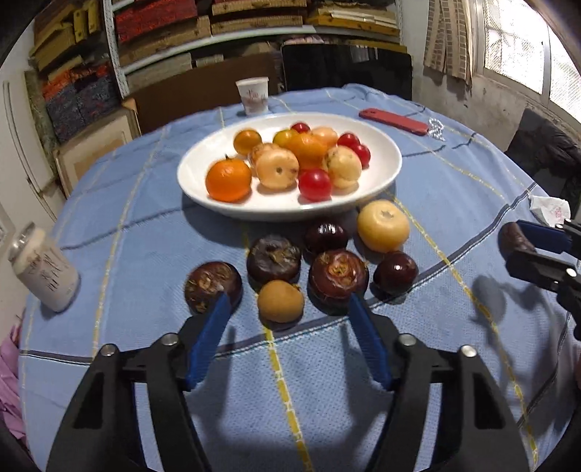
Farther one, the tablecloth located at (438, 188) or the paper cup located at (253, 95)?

The paper cup.

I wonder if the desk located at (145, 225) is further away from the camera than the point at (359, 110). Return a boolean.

False

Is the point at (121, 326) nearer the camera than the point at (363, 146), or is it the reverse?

The point at (121, 326).

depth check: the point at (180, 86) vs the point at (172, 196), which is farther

The point at (180, 86).

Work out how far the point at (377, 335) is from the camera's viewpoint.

Approx. 0.076 metres.

